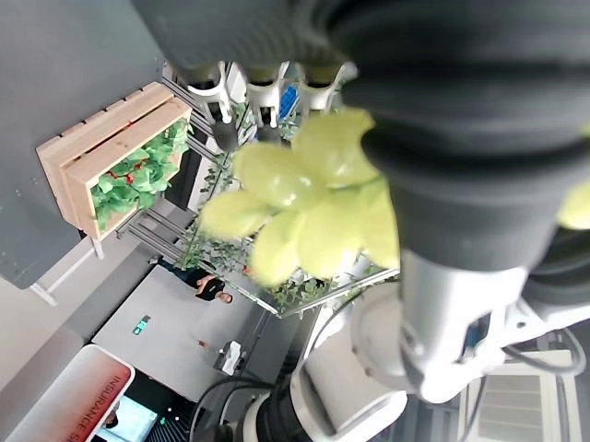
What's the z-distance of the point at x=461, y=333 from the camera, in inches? roughly 3.6 inches
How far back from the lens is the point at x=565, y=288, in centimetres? roughly 15.4 centimetres
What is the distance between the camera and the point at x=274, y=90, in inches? roughly 5.0 inches
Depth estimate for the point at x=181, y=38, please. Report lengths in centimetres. roughly 7.3 centimetres
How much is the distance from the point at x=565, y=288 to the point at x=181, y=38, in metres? roughly 0.204 metres
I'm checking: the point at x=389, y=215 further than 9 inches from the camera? no
